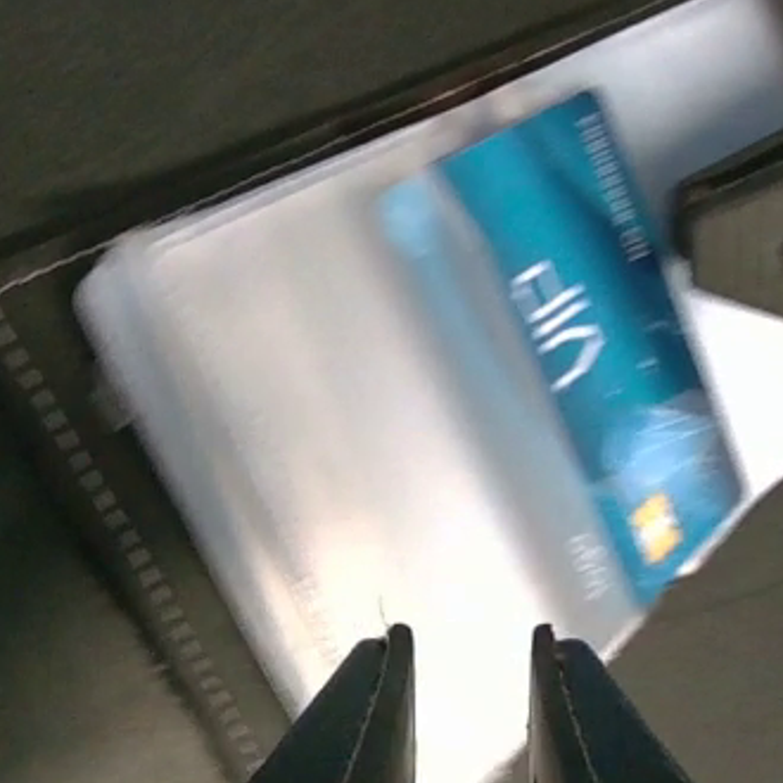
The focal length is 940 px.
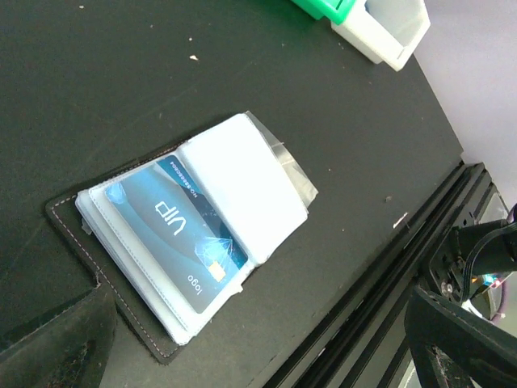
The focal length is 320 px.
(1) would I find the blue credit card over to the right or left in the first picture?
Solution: right
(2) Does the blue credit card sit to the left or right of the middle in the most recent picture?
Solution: left
